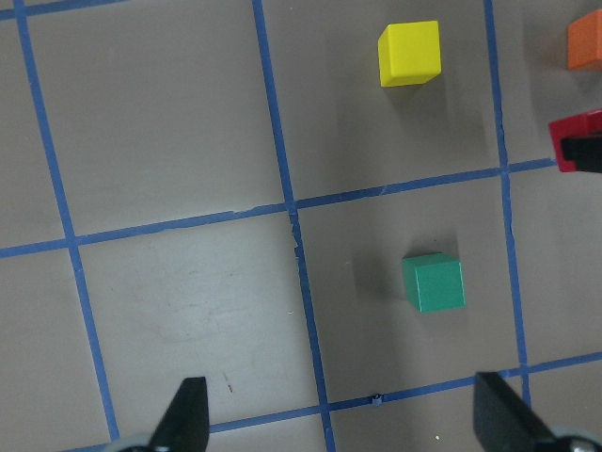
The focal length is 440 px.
* **the surface at x=546, y=209 to the surface at x=285, y=168 dist (mm):** 300
* **the surface at x=575, y=364 → the surface at x=257, y=104 length (mm):** 481
* **depth at the surface at x=257, y=104 (mm):** 465
* **the surface at x=575, y=364 distance from lens (mm):** 521
* **the surface at x=74, y=424 ↔ the surface at x=104, y=313 distance (mm):** 135
* **depth to the surface at x=104, y=313 (mm):** 481
